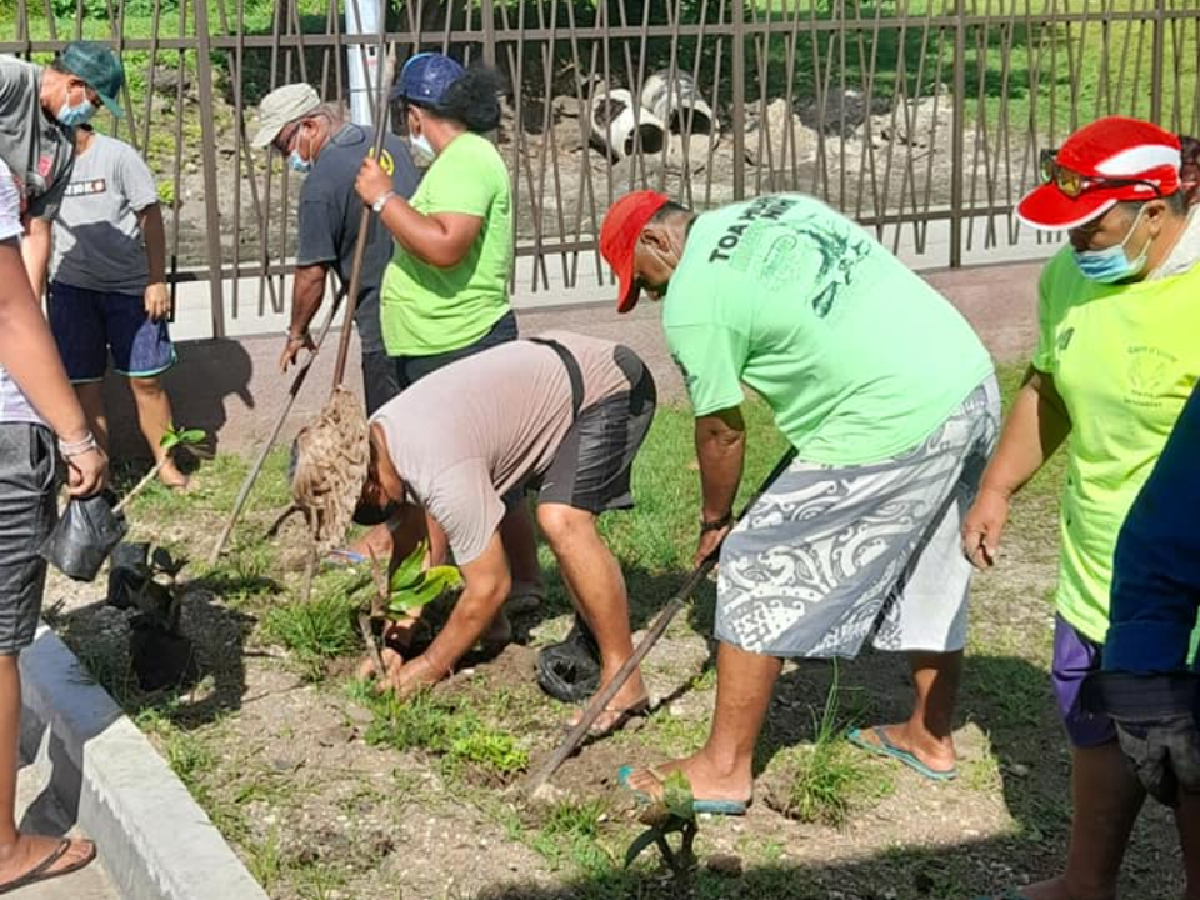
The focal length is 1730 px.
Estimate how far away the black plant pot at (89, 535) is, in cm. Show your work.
Opposite edges: (112, 492), (59, 571)
True size ~ 22.7 cm
Size in pixels = sqrt((112 - 59)**2 + (571 - 492)**2) = 95 px
Depth = focal length * true size / size in pixels = 1730 * 22.7 / 95 = 413.4 cm
